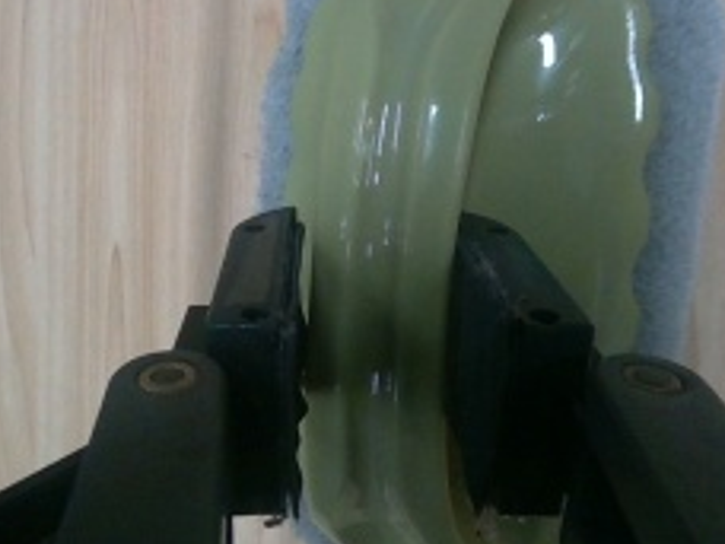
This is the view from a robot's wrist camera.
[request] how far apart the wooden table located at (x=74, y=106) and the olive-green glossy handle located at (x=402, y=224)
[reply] 7.1 inches
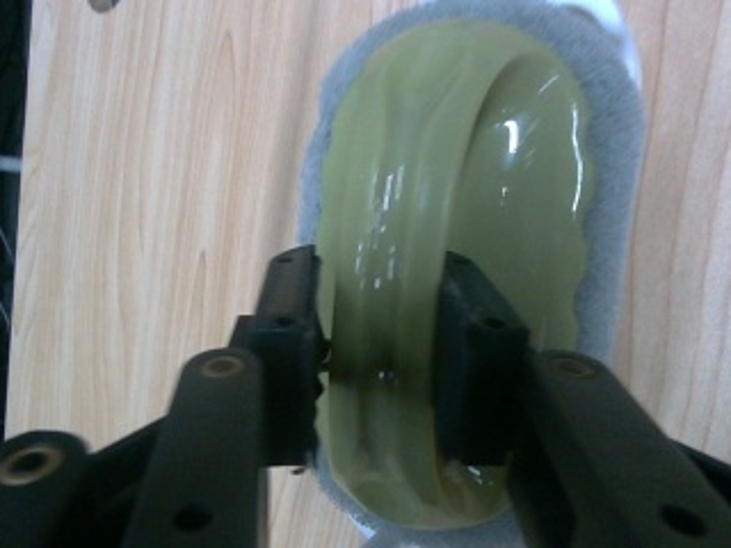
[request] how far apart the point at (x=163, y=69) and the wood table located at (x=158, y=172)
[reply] 2.0 inches
